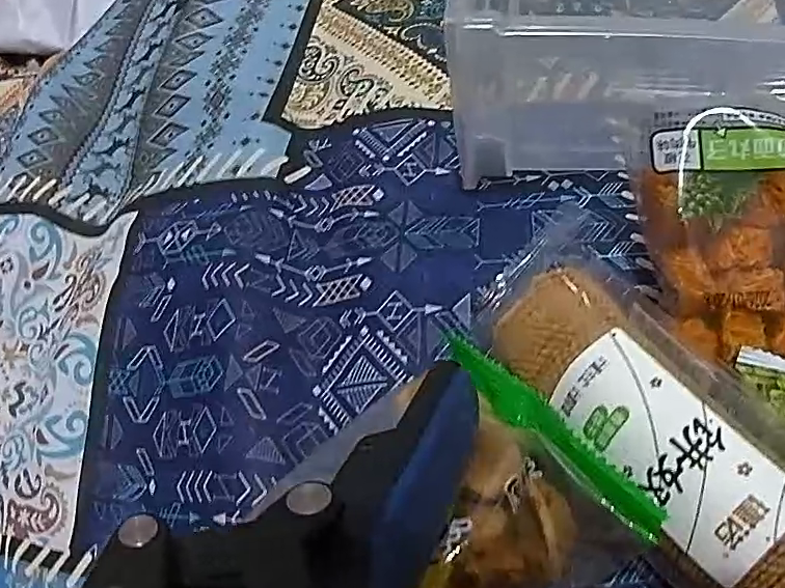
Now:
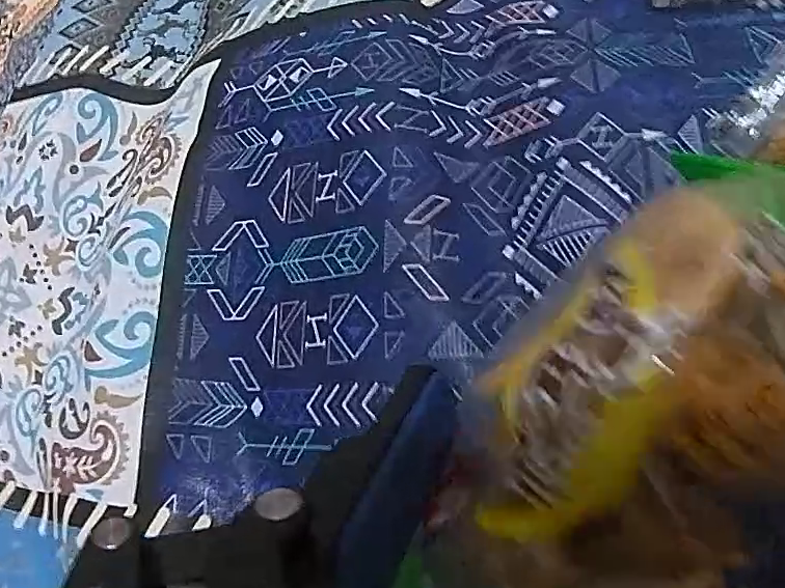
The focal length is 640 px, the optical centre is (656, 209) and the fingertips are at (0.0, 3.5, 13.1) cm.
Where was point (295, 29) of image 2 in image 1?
[191, 196]
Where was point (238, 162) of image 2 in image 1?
[145, 300]
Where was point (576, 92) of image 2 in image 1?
[382, 271]
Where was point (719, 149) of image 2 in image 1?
[469, 327]
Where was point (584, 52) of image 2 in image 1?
[395, 235]
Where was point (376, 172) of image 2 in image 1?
[228, 317]
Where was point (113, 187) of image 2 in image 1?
[57, 304]
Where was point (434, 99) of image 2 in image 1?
[280, 265]
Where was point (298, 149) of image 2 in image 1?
[184, 294]
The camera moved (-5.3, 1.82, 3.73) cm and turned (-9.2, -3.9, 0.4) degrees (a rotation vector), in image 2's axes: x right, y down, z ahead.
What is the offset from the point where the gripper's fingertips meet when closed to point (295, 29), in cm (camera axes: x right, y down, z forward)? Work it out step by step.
Same point in image 1: (191, 196)
Lens distortion: too large to triangulate
Depth: about 16.6 cm
Right of the camera: about -11.0 cm
Down from the camera: about -5.5 cm
From the fingertips = (right, down, depth) - fingertips = (-11.0, -5.5, 16.6) - (0.0, 3.5, 13.1) = (-11.0, -9.0, 3.5) cm
Between the fingers? no
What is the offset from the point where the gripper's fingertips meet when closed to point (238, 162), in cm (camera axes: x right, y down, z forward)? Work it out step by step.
Same point in image 1: (145, 300)
Lens distortion: too large to triangulate
Depth: about 14.5 cm
Right of the camera: about -11.3 cm
Down from the camera: about -1.3 cm
From the fingertips = (right, down, depth) - fingertips = (-11.3, -1.3, 14.5) - (0.0, 3.5, 13.1) = (-11.3, -4.8, 1.4) cm
Between the fingers? no
